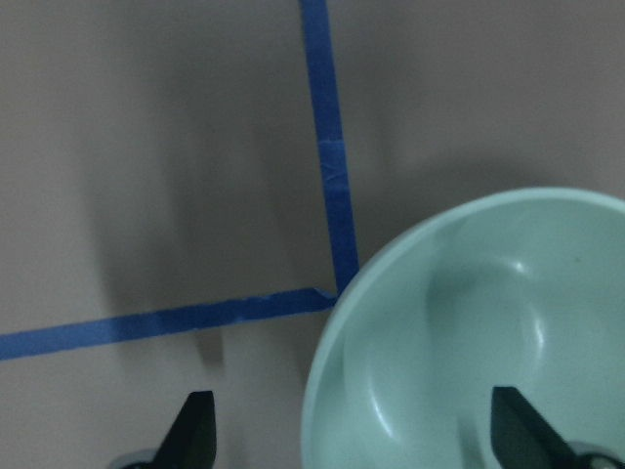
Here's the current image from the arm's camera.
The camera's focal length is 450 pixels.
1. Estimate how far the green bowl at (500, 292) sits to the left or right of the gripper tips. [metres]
Right by 0.059 metres
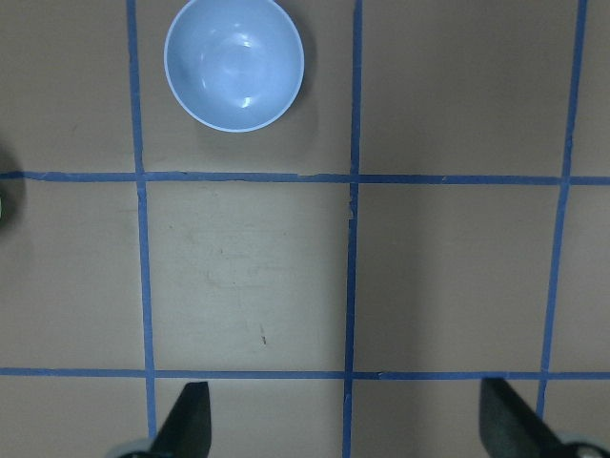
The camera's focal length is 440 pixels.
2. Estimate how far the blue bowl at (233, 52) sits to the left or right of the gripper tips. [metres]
Left by 0.093 metres
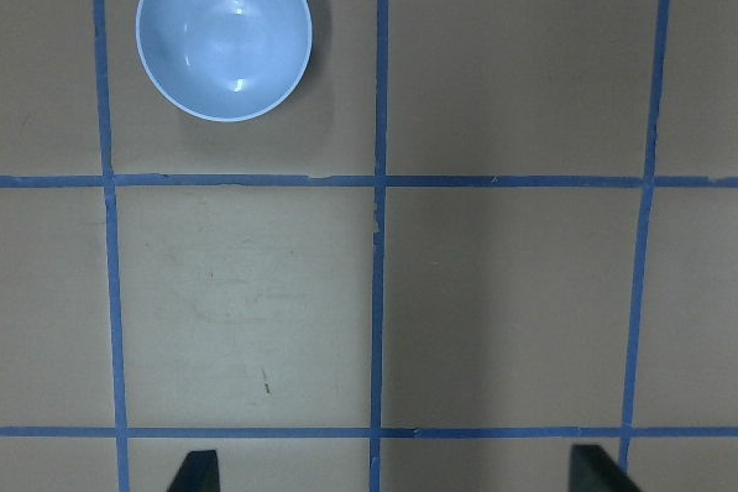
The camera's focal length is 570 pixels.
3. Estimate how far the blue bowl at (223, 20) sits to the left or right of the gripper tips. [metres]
Left by 0.118 metres
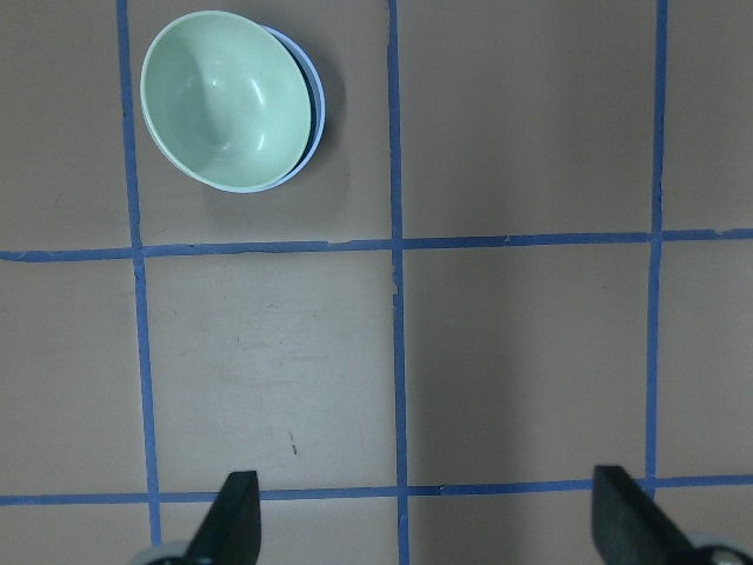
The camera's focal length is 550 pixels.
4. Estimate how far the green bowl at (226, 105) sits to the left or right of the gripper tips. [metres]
Left by 0.150 metres
